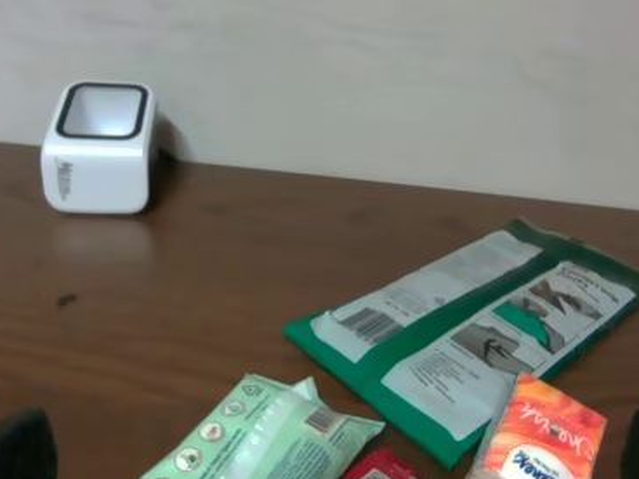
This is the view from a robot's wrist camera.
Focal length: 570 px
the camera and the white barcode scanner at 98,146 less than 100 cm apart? Yes
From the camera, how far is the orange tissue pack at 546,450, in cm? 27
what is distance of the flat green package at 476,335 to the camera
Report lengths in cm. 37
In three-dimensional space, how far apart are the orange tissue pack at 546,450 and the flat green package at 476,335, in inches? 4
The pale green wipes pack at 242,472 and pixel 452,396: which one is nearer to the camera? pale green wipes pack at 242,472
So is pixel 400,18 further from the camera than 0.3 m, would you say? Yes
